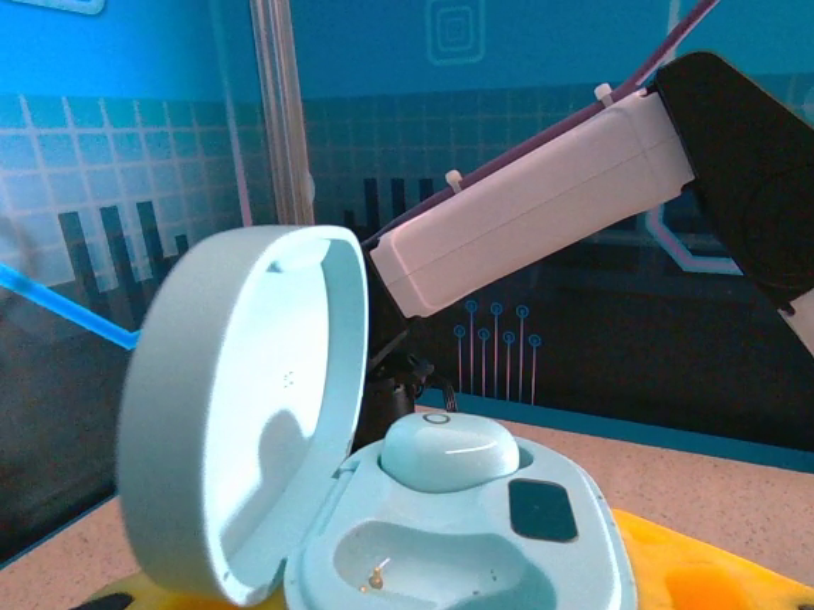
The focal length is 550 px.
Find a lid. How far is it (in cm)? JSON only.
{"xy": [247, 375], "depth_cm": 6.8}
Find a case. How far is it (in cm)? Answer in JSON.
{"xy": [502, 578], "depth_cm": 6.0}
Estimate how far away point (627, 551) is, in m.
0.067
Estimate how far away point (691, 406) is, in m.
0.686
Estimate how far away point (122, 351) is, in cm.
61.2
